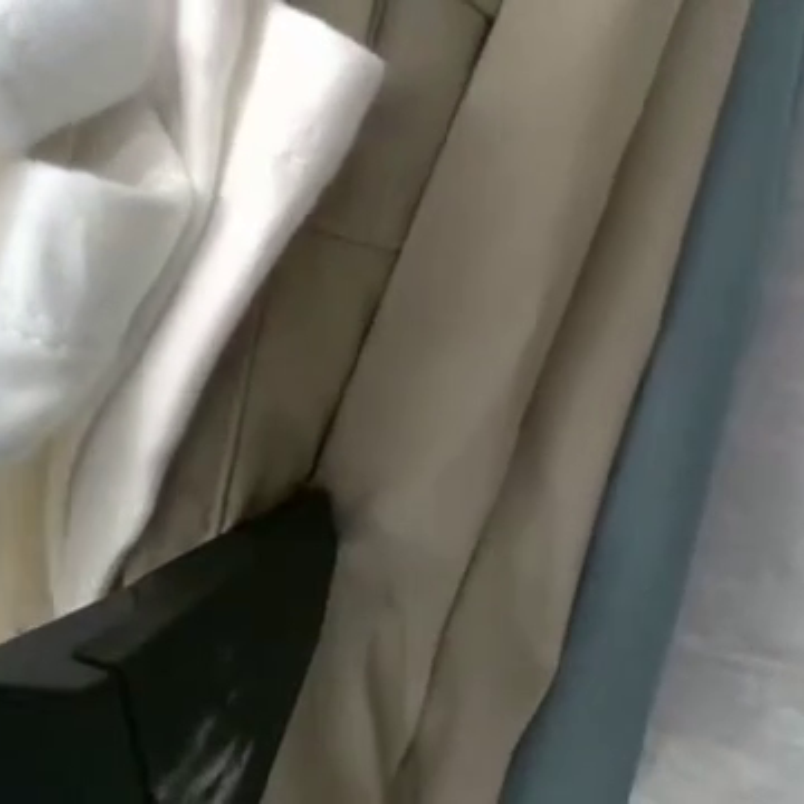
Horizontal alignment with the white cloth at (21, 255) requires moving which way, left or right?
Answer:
Left.
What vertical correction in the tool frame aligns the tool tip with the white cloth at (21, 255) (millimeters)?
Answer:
Up 43 mm.
